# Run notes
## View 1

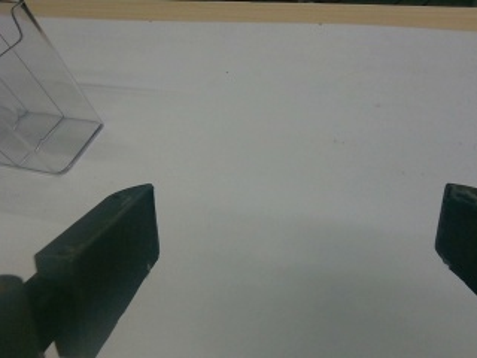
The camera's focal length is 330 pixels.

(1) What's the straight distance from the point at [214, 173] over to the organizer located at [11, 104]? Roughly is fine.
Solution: 0.15 meters
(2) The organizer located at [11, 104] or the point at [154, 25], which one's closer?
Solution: the organizer located at [11, 104]
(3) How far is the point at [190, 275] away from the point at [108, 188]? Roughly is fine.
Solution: 0.10 meters
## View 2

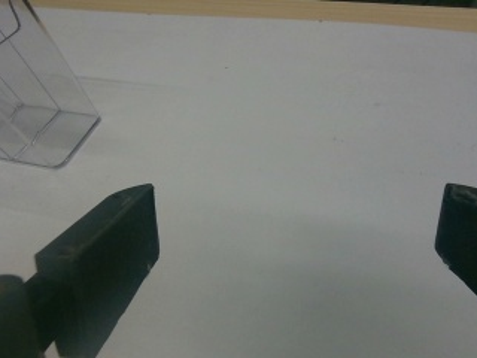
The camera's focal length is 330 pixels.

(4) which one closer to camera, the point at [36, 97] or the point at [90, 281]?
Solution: the point at [90, 281]
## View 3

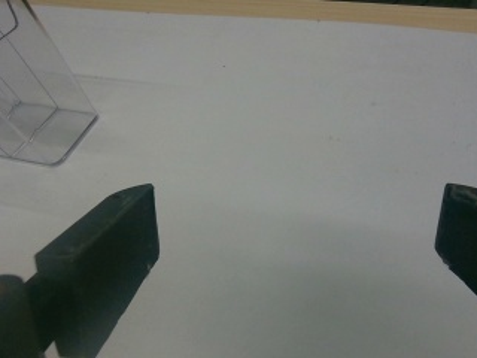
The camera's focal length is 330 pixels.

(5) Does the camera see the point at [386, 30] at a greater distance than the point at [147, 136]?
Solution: yes
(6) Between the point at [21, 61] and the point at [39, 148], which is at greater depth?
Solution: the point at [39, 148]
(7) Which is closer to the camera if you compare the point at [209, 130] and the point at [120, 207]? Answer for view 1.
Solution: the point at [120, 207]
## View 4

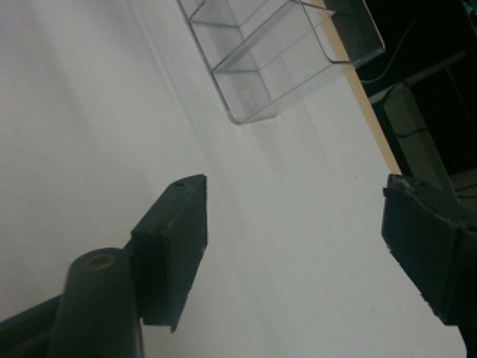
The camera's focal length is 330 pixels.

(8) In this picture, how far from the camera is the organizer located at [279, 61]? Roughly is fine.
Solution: 0.20 meters
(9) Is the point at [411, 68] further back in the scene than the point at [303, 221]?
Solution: yes
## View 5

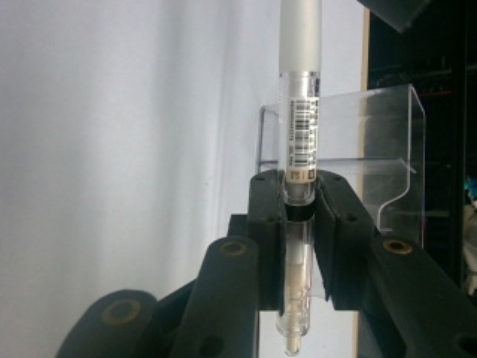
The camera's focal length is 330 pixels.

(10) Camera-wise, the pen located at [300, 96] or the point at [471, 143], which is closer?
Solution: the pen located at [300, 96]
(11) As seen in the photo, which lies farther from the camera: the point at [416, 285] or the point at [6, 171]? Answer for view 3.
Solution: the point at [6, 171]
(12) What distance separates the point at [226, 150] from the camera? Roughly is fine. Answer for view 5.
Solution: 0.21 meters
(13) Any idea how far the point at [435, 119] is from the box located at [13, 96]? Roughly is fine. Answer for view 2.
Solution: 0.30 meters
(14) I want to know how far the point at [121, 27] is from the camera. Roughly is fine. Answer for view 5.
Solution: 0.15 meters
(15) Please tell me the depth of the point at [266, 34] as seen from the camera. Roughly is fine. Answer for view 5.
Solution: 0.25 meters
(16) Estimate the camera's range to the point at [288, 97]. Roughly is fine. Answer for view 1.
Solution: 0.27 meters
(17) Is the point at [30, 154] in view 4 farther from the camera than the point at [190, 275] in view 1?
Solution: no
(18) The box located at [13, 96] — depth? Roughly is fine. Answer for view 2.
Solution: 0.24 meters
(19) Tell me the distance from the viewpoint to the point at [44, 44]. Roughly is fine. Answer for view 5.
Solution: 0.12 meters
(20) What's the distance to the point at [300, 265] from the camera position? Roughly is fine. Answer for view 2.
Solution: 0.18 meters
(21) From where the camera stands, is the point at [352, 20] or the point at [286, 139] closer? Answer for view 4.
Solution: the point at [352, 20]
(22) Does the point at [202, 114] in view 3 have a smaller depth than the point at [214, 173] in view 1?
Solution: no
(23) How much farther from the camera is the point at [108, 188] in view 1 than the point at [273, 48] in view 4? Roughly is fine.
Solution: 0.04 meters
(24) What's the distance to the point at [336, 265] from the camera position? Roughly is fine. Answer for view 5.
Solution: 0.07 meters
